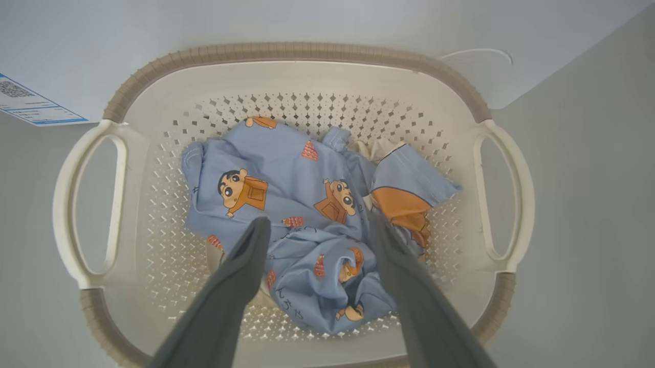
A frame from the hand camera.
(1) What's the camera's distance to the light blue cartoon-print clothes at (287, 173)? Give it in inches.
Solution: 10 in or so.
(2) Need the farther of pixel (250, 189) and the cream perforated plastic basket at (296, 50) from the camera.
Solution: Pixel (250, 189) is further away.
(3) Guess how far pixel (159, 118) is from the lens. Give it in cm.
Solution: Looks like 19 cm.
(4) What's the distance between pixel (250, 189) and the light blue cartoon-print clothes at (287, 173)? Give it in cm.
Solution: ~4 cm
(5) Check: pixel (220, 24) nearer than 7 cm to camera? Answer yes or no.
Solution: no
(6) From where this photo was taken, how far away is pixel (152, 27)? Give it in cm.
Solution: About 15 cm from the camera.
